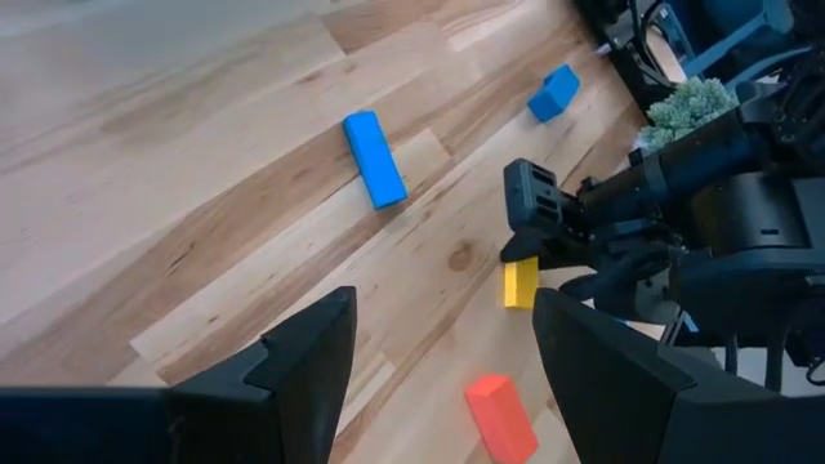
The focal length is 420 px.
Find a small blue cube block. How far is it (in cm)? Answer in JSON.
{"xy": [548, 103], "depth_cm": 44.3}
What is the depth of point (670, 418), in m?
0.059
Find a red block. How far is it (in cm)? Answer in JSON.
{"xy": [496, 407], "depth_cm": 31.7}
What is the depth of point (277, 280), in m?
0.283
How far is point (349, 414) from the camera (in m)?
0.289
